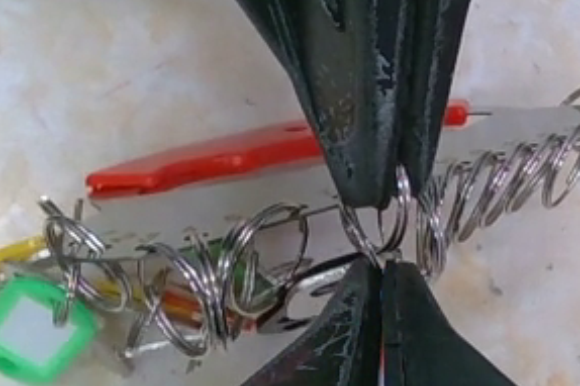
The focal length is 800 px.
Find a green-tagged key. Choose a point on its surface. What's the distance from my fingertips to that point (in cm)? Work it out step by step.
Where the fingertips would meet: at (388, 278), depth ~ 14.9 cm
Green-tagged key: at (19, 340), depth ~ 18.9 cm
Ahead = object depth - fingertip depth = 18.9 - 14.9 = 4.0 cm
Right of the fingertips ~ -9.0 cm
Down from the fingertips ~ 2.1 cm
Total distance = sqrt(ahead**2 + right**2 + down**2) = sqrt(4.0**2 + (-9.0)**2 + 2.1**2) = 10.1 cm
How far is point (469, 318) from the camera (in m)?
0.255
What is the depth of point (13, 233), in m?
0.205
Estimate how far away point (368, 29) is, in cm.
11.7
